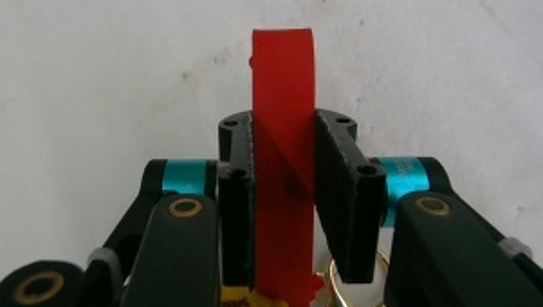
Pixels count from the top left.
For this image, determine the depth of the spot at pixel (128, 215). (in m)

It's about 0.076 m away.

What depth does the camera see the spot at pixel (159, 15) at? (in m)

0.181 m from the camera.

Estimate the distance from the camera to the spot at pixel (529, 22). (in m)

That's 0.163 m.

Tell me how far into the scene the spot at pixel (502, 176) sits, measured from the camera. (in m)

The spot at pixel (502, 176) sits about 0.147 m away.

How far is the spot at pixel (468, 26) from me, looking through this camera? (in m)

Roughly 0.165 m.

